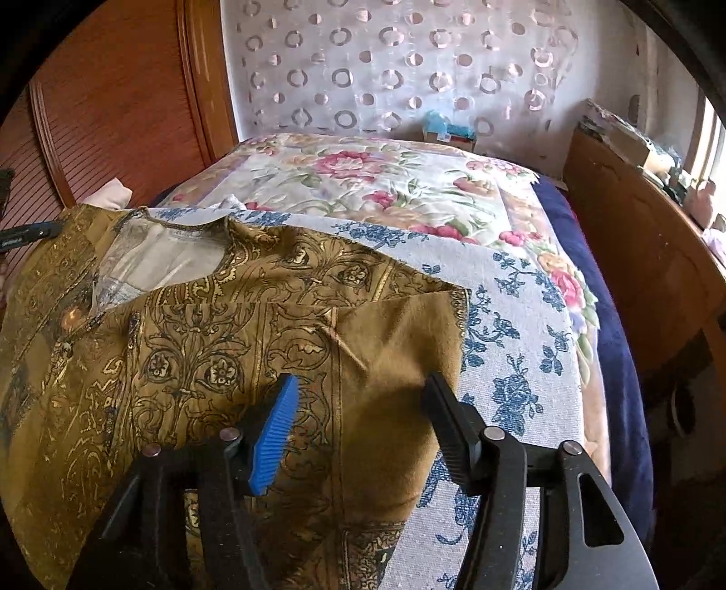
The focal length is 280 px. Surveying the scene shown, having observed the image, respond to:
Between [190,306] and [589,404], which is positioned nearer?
[190,306]

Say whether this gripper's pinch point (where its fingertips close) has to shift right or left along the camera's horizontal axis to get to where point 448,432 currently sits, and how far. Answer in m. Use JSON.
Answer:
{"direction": "right", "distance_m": 0.027}

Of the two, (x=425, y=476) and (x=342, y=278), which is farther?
(x=342, y=278)

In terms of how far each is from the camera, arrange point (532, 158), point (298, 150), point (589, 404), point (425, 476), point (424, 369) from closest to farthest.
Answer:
1. point (425, 476)
2. point (424, 369)
3. point (589, 404)
4. point (298, 150)
5. point (532, 158)

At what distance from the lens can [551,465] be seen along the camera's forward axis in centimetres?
6.1

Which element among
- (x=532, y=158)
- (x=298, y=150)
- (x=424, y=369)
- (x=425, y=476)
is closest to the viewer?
(x=425, y=476)

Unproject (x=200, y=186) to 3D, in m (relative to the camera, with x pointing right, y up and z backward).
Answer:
(-0.526, 0.405, -0.745)

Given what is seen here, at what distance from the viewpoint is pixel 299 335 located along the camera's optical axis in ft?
0.438

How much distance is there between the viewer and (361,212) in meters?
0.658

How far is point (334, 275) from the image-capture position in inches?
6.27

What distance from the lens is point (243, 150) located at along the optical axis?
95.9cm

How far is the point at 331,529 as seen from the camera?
0.270 ft

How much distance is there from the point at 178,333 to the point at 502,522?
0.545 ft

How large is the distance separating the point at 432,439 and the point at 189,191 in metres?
0.951

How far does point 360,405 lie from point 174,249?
197 millimetres

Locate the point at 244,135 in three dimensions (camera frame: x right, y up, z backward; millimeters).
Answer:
(-881, 1309, -1686)

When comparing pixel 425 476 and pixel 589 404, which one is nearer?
pixel 425 476

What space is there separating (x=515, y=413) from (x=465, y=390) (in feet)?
0.091

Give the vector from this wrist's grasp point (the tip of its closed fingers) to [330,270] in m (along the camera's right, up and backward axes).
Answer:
(-0.019, 0.059, -0.032)

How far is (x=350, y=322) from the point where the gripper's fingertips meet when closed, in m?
0.032

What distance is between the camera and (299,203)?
699 millimetres

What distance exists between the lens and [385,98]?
4.413 ft

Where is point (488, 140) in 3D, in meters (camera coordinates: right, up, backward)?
(0.771, 1.041, -1.373)

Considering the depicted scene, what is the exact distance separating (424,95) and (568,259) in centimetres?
136.8

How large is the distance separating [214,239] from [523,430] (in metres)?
0.239

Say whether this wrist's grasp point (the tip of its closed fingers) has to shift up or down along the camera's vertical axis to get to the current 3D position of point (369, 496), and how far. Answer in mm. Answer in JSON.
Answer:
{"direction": "down", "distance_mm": 34}

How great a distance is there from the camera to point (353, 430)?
0.357ft
